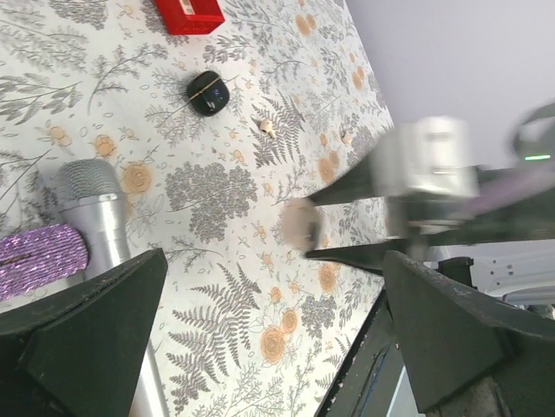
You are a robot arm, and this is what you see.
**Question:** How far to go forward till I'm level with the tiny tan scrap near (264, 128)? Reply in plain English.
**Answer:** 323 mm forward.

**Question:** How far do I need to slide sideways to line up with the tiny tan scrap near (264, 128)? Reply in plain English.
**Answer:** Probably 16 mm left.

